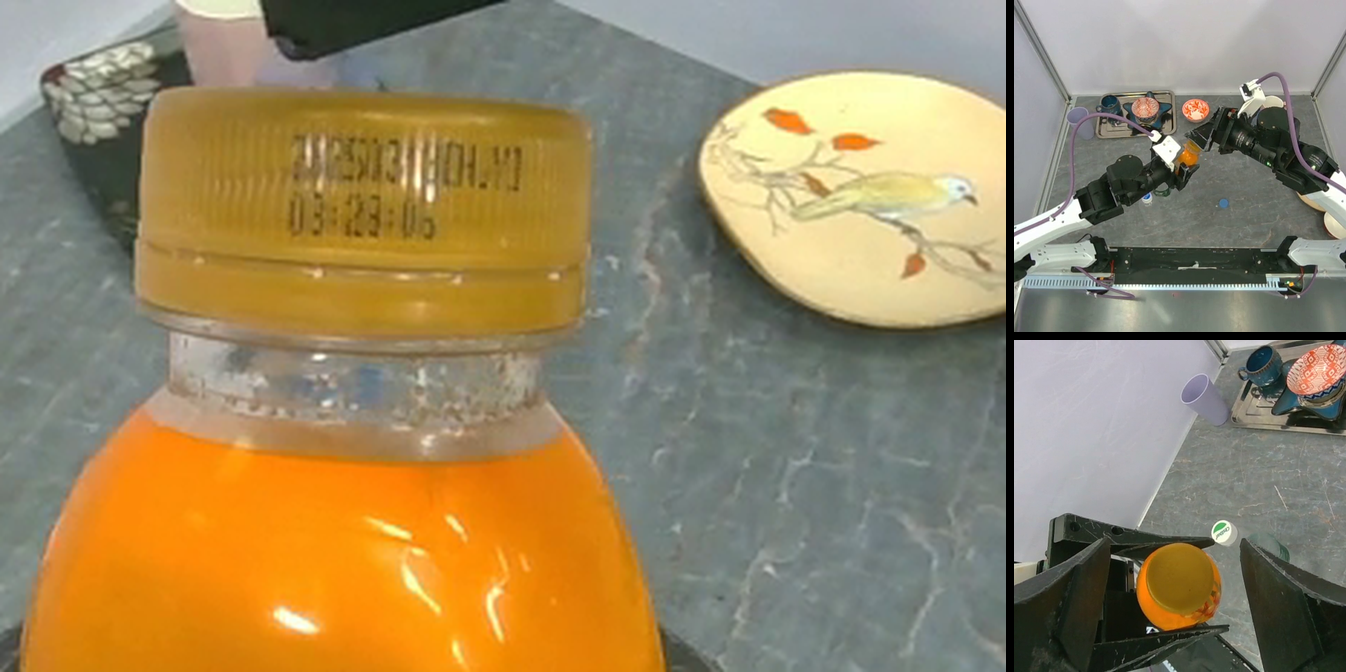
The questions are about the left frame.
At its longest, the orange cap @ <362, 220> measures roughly 1.5 in.
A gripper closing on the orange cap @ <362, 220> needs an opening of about 0.7 in.
